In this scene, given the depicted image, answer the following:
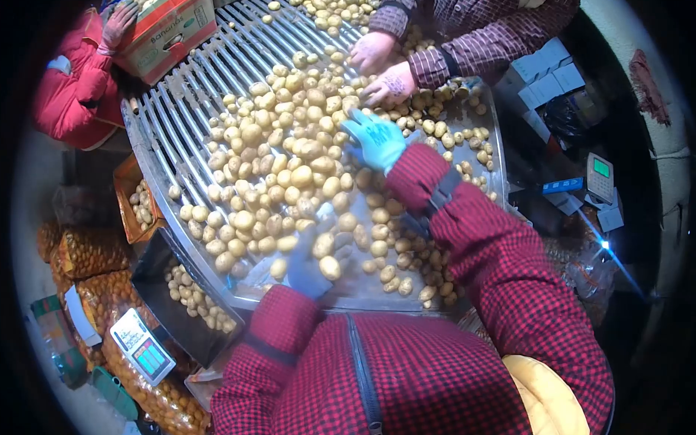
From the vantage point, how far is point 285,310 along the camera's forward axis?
334mm

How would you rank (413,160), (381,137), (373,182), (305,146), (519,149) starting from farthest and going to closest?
(519,149) > (373,182) > (305,146) > (381,137) > (413,160)

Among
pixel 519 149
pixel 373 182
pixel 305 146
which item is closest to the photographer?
pixel 305 146

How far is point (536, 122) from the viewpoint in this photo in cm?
128.3

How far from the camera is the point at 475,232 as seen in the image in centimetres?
26.5

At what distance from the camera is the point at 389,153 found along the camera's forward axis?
1.198 ft

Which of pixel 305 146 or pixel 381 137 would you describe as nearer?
pixel 381 137

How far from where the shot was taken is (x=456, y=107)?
0.58 meters

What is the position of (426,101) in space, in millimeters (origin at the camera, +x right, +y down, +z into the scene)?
(211, -320, 539)

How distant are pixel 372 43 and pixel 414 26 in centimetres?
29.8

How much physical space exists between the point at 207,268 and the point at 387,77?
22.97 inches

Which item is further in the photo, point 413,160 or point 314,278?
point 314,278

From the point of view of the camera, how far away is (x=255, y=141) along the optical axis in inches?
17.81

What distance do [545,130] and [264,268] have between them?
2.10 meters

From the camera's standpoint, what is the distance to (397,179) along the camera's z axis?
1.116 ft

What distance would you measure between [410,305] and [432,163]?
350mm

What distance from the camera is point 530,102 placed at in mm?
1359

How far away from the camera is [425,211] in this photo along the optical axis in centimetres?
33.9

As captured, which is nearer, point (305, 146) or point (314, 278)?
point (314, 278)

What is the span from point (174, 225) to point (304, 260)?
320mm

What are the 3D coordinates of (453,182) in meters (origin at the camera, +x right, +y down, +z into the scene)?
(0.159, -0.054, 0.315)

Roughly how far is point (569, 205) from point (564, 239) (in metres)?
0.30

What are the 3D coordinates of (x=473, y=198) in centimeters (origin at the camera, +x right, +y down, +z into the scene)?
(17.8, -2.9, 28.8)
